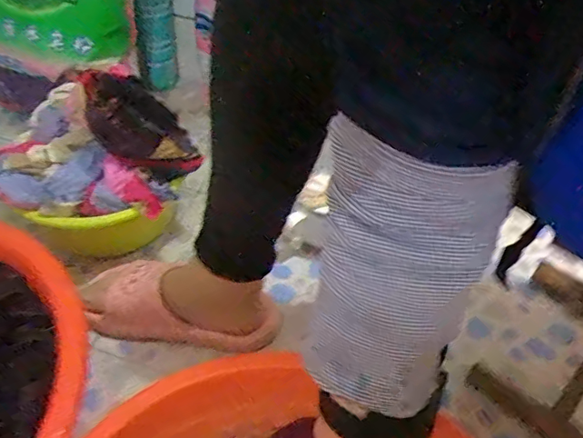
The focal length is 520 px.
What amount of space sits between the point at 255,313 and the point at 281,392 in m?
0.156

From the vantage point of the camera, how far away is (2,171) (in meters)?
0.620

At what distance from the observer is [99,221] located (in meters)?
0.633

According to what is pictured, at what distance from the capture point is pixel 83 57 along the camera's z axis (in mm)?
823

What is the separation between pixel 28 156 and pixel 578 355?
723 mm

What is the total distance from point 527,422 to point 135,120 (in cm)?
55.8

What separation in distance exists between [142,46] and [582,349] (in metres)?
0.812

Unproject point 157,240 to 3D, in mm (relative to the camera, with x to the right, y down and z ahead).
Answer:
(-193, 31, 751)

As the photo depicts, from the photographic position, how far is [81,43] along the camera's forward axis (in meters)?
0.783

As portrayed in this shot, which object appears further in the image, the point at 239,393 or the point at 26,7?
the point at 26,7

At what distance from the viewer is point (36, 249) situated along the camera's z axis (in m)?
0.534

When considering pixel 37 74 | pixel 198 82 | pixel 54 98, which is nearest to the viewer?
pixel 54 98

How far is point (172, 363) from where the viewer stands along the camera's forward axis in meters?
0.602

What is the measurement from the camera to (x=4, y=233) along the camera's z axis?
546 mm

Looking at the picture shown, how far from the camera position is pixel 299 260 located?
28.25 inches

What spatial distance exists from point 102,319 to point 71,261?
13.4cm

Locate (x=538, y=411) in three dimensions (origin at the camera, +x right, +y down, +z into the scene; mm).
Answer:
(271, 211, 574)

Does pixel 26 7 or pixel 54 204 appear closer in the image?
pixel 54 204

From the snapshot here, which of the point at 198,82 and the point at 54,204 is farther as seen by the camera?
the point at 198,82

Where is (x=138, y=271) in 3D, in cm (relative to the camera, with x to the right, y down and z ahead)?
(-18.3, 6.3, 62.5)

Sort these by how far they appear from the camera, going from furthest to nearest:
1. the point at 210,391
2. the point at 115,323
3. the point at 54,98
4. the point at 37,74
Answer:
1. the point at 37,74
2. the point at 54,98
3. the point at 115,323
4. the point at 210,391

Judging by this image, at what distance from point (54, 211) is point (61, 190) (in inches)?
1.12

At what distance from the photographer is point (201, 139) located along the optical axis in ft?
2.174
